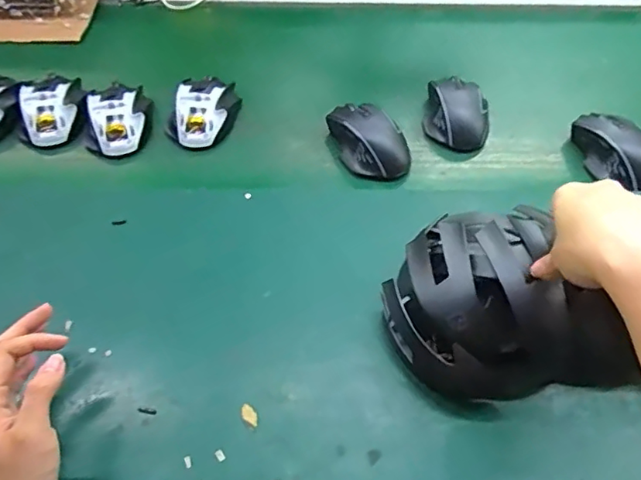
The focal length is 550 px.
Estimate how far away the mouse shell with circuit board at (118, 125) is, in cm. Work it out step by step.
Edge pixels: (118, 82), (118, 159)
Real size ~ 8.8 cm
Size in the image = 159 - 82 = 77 px
Distance from the camera = focal length * real size / size in the image = 550 * 8.8 / 77 = 62.9 cm
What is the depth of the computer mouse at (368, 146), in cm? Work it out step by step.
Edge pixels: (333, 141), (406, 141)
Real size ~ 8.3 cm
Size in the image = 406 - 333 = 73 px
Distance from the camera = focal length * real size / size in the image = 550 * 8.3 / 73 = 62.5 cm
